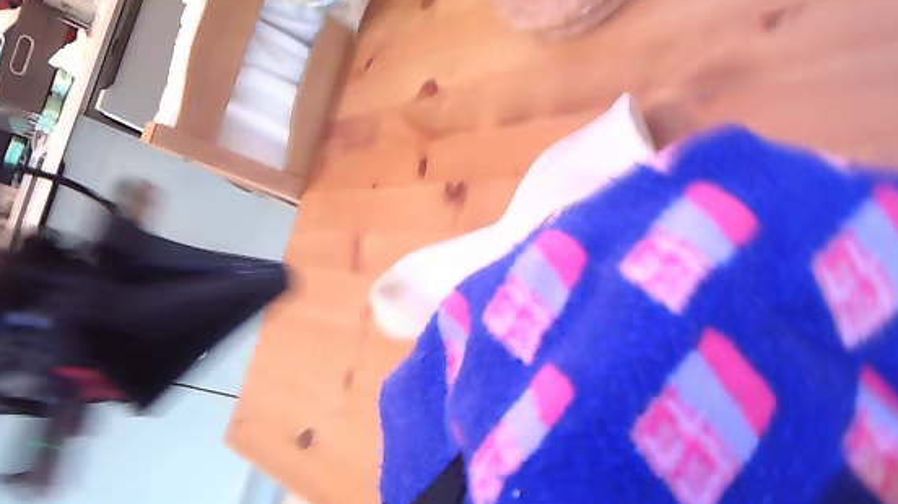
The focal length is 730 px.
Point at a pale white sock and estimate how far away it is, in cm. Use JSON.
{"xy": [610, 147], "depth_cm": 46.1}
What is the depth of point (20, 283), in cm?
29.1
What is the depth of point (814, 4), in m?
0.412
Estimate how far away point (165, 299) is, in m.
0.286
